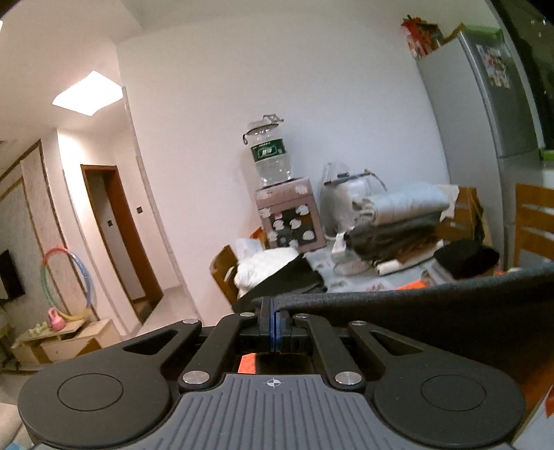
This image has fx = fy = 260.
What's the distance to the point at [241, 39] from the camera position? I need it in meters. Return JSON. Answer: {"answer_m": 1.190}
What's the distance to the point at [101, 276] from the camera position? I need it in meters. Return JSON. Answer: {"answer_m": 2.316}
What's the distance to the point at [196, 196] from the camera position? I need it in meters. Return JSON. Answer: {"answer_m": 1.387}
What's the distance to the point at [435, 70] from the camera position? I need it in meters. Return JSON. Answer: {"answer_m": 1.111}
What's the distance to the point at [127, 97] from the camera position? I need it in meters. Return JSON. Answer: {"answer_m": 1.220}
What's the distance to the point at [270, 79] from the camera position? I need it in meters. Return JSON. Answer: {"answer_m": 1.264}
